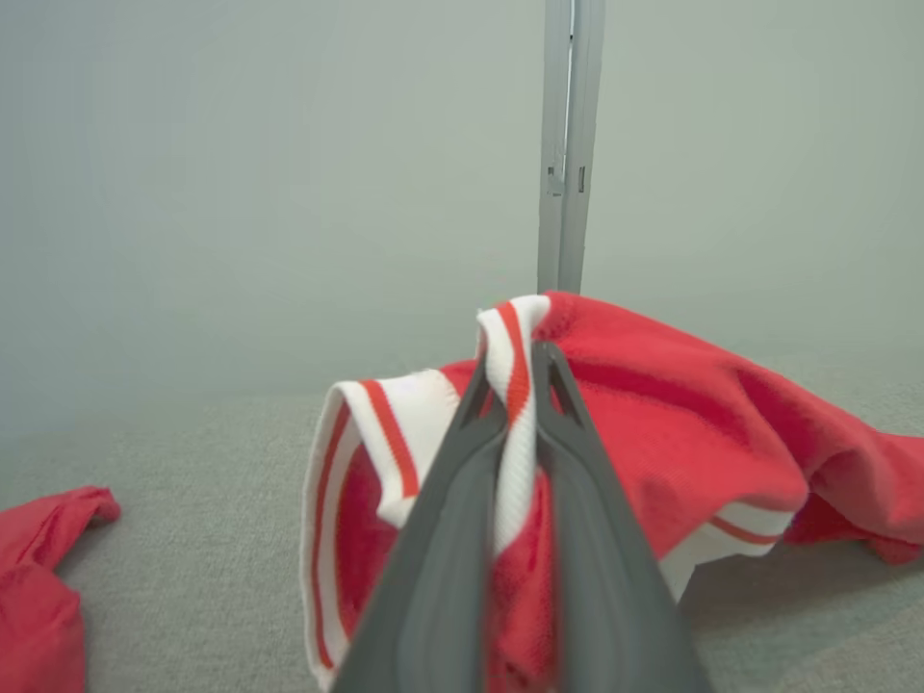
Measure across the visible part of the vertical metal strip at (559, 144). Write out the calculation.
Actual size ≈ 6.9 cm
Edge pixels: (541, 144), (593, 146)
Apparent size = √((593 − 541)² + (146 − 144)²) = 52 px
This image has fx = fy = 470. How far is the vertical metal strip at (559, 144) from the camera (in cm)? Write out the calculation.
Depth = focal length × actual size / apparent size = 470 × 6.9 / 52 = 62.4 cm
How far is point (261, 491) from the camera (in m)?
0.281
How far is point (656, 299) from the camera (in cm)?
73.9
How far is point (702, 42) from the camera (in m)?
0.585
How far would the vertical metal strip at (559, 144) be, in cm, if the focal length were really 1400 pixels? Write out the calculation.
Depth = focal length × actual size / apparent size = 1400 × 6.9 / 52 = 185.8 cm
